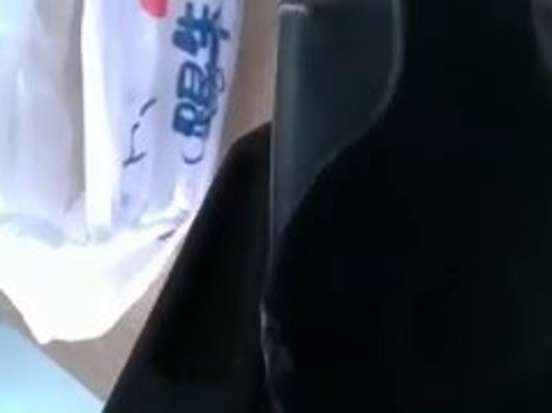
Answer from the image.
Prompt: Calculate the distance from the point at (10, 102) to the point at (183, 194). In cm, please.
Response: 12.3cm

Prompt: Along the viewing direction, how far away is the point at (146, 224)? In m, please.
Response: 0.339m

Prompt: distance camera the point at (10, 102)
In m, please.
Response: 0.398m

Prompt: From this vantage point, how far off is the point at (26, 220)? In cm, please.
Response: 37.2cm

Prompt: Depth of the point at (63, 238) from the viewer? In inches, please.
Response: 14.0in

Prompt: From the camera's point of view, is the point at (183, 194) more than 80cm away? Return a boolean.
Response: false

